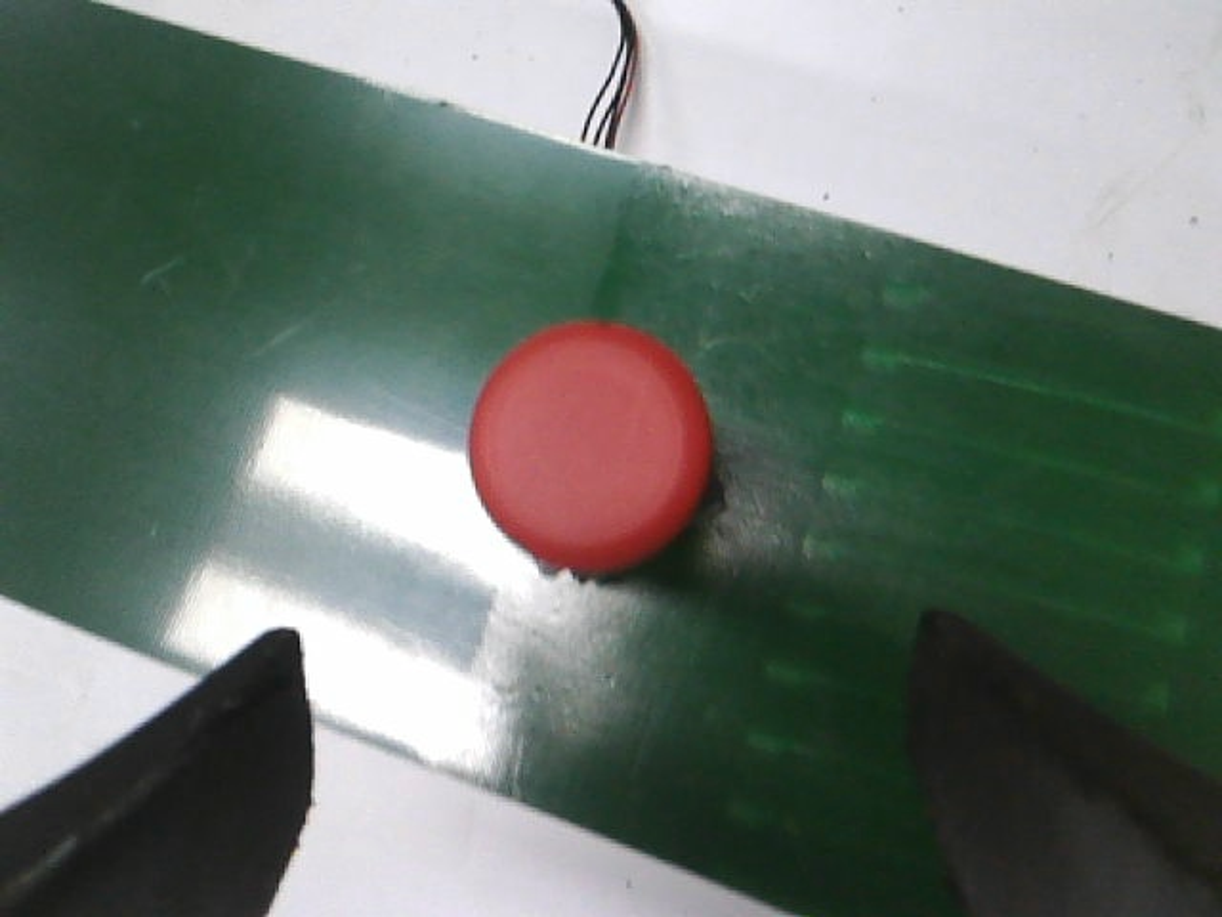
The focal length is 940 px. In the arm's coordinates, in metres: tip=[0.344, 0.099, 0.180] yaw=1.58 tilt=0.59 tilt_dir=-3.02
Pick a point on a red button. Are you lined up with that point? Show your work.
Red button: pixel (594, 446)
Going straight down, the gripper lands at: (659, 676)
Gap right in the image ≈ -0.006 m
Gap up in the image ≈ 0.036 m
Image right, in the arm's axes = (cos(yaw), sin(yaw)) = (cos(1.58), sin(1.58)) = (-0.009, 1.000)
Image up, in the arm's axes = (-sin(yaw), cos(yaw)) = (-1.000, -0.009)
Move = gap right × image right + gap up × image up = -0.006 × (-0.009, 1.000) + 0.036 × (-1.000, -0.009) = (-0.036, -0.006) m
New position = tip + move = (0.344, 0.099) + (-0.036, -0.006) = (0.308, 0.093) m
Distance to move = √((-0.036)² + (-0.006)²) = 0.036 m
Lined up (within 0.02 m)? 0.036 ≥ 0.02, so no
